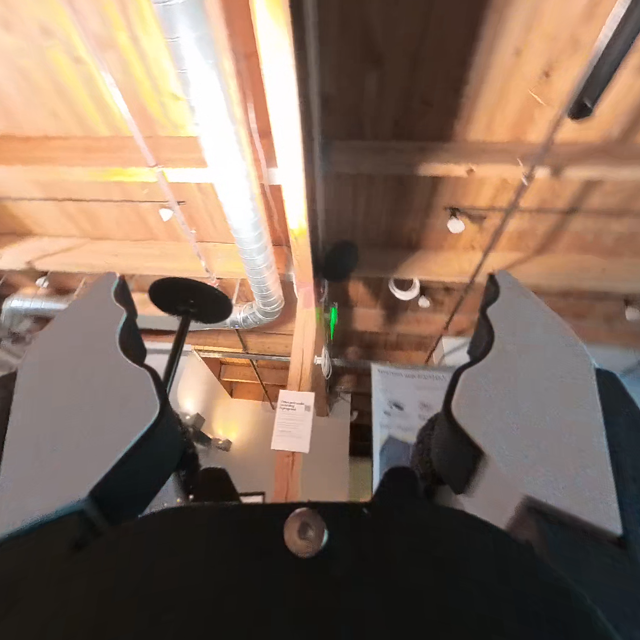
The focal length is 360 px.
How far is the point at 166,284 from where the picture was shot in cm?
160.7

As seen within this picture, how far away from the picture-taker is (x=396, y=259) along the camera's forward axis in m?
3.54

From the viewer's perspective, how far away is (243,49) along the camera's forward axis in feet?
6.65

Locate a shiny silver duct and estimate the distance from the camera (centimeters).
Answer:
[186,51], 137.5 centimeters

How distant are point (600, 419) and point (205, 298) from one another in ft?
5.64

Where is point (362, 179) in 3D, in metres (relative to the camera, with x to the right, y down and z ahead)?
(0.342, -1.197, 2.891)

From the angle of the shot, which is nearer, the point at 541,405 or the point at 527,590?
the point at 527,590

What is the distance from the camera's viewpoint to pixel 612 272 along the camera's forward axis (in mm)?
3418

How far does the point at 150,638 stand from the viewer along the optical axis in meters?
0.04

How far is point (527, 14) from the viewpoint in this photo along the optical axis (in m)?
1.82

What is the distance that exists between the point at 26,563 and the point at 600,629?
73mm

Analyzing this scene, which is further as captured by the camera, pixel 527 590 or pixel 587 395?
pixel 587 395

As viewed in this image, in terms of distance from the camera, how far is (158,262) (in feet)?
11.84

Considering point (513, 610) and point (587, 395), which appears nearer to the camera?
point (513, 610)

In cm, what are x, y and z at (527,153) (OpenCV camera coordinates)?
(143.0, -117.9, 242.5)

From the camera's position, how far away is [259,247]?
2.51m

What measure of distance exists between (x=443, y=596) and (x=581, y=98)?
2.55m

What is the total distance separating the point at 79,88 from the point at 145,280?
2.25 metres

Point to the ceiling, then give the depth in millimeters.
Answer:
(413, 42), 1968 millimeters
